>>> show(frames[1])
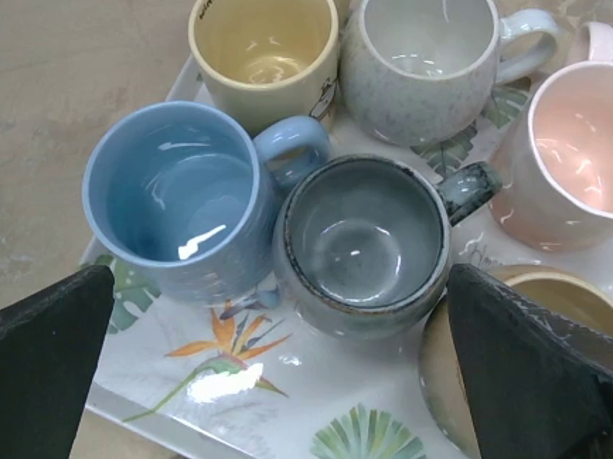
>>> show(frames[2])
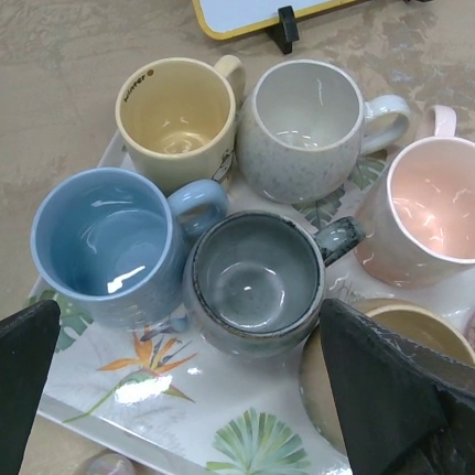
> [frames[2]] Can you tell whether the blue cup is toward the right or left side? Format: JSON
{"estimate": "left"}
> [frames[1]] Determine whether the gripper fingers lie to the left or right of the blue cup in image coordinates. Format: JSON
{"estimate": "right"}
